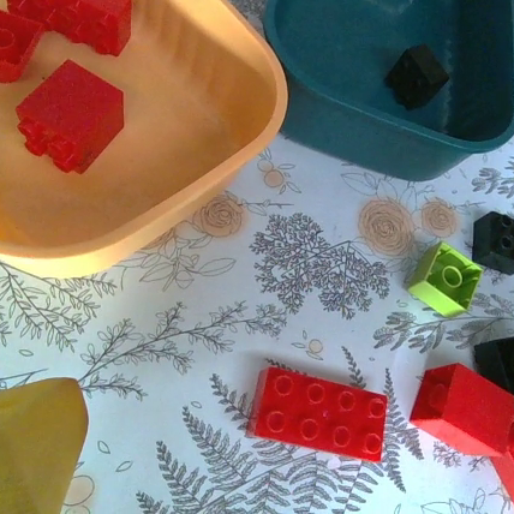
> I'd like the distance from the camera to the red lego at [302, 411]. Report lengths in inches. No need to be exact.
~9 inches
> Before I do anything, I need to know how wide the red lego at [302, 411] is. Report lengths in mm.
~31 millimeters
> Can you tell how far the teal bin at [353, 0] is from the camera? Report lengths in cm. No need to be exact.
~37 centimeters
